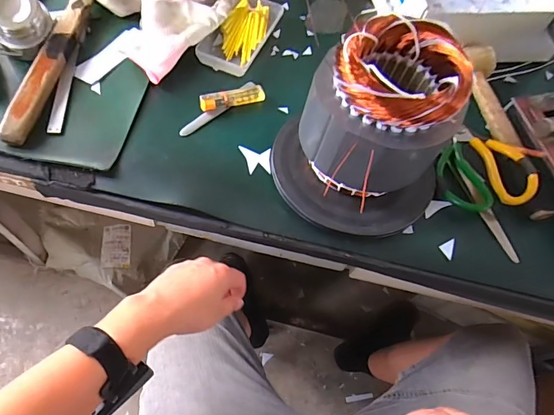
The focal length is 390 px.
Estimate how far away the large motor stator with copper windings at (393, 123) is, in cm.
41.5
